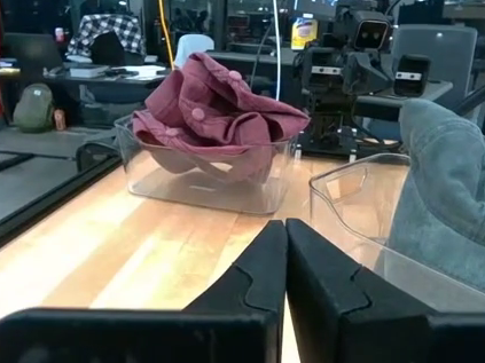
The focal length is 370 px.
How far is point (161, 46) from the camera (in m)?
3.64
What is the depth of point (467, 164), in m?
0.33
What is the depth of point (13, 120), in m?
3.90
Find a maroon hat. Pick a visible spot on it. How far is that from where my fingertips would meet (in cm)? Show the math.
Where the fingertips would meet: at (282, 235), depth: about 11.0 cm
Maroon hat: at (206, 119), depth: about 50.0 cm
Ahead = object depth - fingertip depth = 50.0 - 11.0 = 39.0 cm
Right of the fingertips: about -6.5 cm
Down from the fingertips: about -8.8 cm
Total distance = sqrt(ahead^2 + right^2 + down^2) = sqrt(39.0^2 + (-6.5)^2 + (-8.8)^2) = 40.5 cm
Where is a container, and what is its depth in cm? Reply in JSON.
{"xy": [177, 176], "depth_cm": 54.1}
